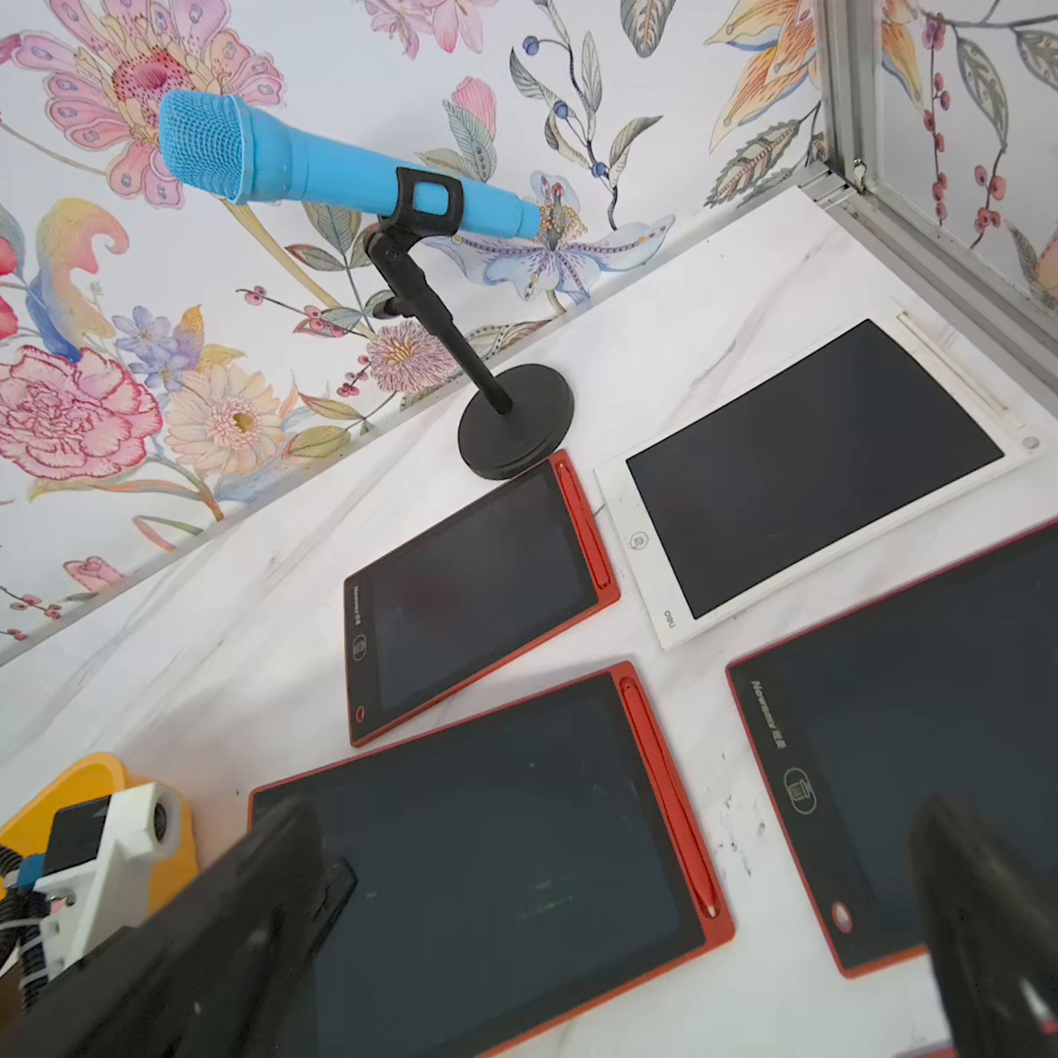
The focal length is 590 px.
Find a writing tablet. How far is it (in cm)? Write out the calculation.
Position in the image: (460, 600)
Edge pixels: (347, 663), (594, 522)
Apparent size = √((594 - 347)² + (663 - 522)²) = 284 px
Real size ≈ 22.5 cm
Depth = focal length × real size / apparent size = 590 × 22.5 / 284 = 46.7 cm
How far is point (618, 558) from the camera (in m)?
0.426
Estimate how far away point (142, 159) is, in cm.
43.4
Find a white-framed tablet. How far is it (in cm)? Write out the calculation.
Position in the image: (866, 431)
Edge pixels: (626, 554), (972, 374)
Apparent size = √((972 - 626)² + (554 - 374)²) = 390 px
Real size ≈ 25.4 cm
Depth = focal length × real size / apparent size = 590 × 25.4 / 390 = 38.4 cm
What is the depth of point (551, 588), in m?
0.432
